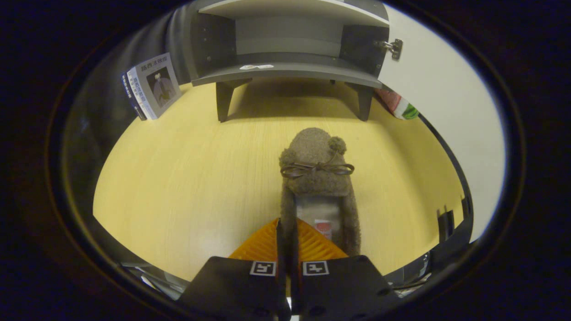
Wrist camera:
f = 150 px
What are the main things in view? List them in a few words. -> fuzzy brown item, grey cabinet, white box, gripper fingers
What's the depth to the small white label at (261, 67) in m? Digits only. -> 0.214
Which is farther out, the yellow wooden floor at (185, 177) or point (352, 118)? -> point (352, 118)
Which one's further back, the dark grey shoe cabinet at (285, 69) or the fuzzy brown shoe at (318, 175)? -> dark grey shoe cabinet
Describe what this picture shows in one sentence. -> A wide-angle view from a gripper with orange fingers shows a fuzzy brown item with a bow on a pale yellow wooden surface, in front of a dark grey cabinet on legs.
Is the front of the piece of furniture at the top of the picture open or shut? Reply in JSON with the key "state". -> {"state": "open"}
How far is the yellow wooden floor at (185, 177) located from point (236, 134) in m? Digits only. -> 0.134
